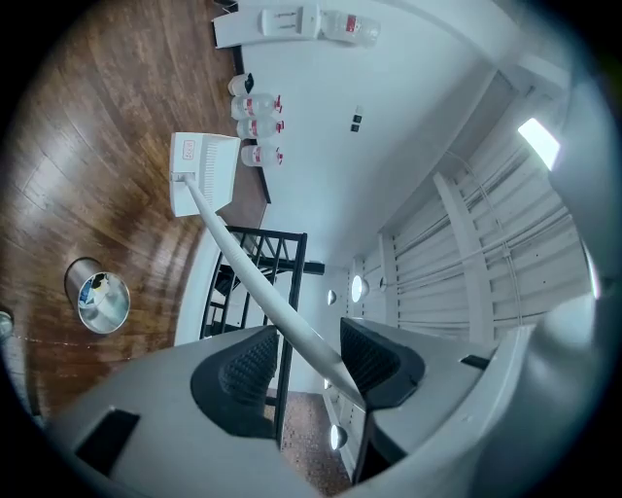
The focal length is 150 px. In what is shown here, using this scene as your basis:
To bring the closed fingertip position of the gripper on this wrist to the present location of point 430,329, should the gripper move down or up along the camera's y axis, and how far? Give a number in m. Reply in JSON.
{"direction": "down", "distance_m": 1.255}

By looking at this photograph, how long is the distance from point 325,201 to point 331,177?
58.9 centimetres

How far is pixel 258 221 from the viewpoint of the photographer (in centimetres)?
261.3

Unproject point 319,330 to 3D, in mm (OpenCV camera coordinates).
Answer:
(350, 3290, 5277)

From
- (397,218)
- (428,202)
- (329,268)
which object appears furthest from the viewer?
(329,268)

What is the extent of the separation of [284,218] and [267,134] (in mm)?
2083

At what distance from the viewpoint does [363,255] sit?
4.619 m

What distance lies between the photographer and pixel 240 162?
161.2cm

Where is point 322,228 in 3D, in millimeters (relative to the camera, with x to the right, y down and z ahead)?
(291, -449, 3571)

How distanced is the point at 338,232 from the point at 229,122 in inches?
122.73

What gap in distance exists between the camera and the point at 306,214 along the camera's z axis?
317.2cm

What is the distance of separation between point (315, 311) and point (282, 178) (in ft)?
16.390

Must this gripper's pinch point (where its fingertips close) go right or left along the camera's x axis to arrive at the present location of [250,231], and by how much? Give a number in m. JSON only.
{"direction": "left", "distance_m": 0.577}

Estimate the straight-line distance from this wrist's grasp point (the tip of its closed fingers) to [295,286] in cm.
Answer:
111.0

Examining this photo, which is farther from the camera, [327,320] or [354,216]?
[327,320]

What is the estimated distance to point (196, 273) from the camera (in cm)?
109.5

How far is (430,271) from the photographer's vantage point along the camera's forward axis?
2012 millimetres

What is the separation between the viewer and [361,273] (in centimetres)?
473.8

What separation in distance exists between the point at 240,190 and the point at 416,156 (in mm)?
2426

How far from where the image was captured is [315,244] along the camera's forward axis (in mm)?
4452

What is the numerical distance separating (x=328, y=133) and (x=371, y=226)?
86.70 inches

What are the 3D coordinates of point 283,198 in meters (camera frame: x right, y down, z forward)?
(-0.535, -0.941, 2.805)

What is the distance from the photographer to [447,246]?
171.6 centimetres

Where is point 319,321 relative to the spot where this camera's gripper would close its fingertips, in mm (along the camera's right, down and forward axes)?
(345, 2918, 5300)

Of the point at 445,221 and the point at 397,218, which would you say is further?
the point at 397,218

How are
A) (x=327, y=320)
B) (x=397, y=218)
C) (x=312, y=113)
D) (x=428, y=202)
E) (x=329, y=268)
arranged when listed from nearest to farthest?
(x=312, y=113), (x=428, y=202), (x=397, y=218), (x=327, y=320), (x=329, y=268)

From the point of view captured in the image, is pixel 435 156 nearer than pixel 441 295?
Yes
